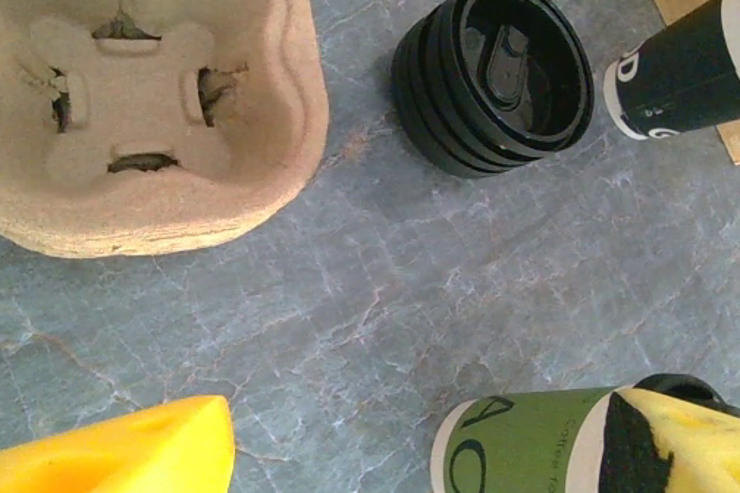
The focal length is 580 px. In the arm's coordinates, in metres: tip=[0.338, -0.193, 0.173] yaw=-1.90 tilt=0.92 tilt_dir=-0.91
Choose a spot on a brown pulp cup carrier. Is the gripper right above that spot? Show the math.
Brown pulp cup carrier: pixel (137, 96)
Where the gripper would land: (179, 394)
Gap right in the picture ≈ -0.033 m
Gap up in the picture ≈ 0.101 m
Picture right, in the arm's axes = (cos(yaw), sin(yaw)) = (cos(-1.90), sin(-1.90)) = (-0.323, -0.946)
Picture up, in the arm's axes = (-sin(yaw), cos(yaw)) = (0.946, -0.323)
Move = gap right × picture right + gap up × picture up = -0.033 × (-0.323, -0.946) + 0.101 × (0.946, -0.323) = (0.106, -0.001) m
Target = tip + move = (0.338, -0.193) + (0.106, -0.001) = (0.444, -0.194) m
Distance to move = √(0.106² + (-0.001)²) = 0.106 m
Lined up (within 0.02 m)? 0.106 ≥ 0.02, so no
